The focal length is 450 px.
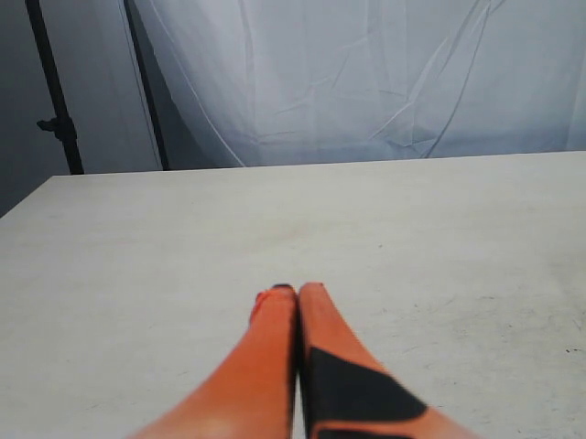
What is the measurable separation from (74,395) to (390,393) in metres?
0.335

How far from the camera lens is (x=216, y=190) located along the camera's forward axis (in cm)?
61.4

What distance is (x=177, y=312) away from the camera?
1.324ft

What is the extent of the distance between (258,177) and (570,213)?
387mm

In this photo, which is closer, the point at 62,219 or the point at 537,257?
the point at 537,257

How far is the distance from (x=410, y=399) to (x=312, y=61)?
2.099 ft

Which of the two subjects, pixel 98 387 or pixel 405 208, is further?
pixel 405 208

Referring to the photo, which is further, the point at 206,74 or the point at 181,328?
the point at 206,74

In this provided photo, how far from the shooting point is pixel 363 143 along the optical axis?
0.716 meters

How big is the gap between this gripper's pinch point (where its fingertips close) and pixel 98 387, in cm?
28.3

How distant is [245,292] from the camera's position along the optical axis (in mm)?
422

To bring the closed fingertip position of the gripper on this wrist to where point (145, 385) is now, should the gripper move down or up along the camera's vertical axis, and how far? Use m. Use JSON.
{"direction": "down", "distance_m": 0.106}

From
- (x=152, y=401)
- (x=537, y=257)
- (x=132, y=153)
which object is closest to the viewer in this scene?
(x=152, y=401)

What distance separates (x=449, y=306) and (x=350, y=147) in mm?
374

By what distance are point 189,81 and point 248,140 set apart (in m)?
0.128

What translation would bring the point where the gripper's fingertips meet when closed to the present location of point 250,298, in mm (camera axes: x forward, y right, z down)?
(293, -39, 59)

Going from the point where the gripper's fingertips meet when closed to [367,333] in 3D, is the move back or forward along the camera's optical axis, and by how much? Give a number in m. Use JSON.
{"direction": "forward", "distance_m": 0.249}

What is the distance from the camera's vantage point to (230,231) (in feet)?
1.698

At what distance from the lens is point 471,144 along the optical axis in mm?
714

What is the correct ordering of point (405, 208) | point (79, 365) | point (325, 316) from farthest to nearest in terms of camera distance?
point (405, 208), point (79, 365), point (325, 316)

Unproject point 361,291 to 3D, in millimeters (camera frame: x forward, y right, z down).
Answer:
(415, 64, 85)

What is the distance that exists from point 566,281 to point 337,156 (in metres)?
0.386

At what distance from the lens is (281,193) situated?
596 millimetres

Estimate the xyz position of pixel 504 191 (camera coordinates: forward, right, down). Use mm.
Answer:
(565, 264, -9)

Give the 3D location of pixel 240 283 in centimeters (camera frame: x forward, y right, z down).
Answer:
(43.3, -4.9, 8.1)

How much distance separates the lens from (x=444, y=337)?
0.361 m

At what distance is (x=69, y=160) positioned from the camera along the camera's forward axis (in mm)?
755
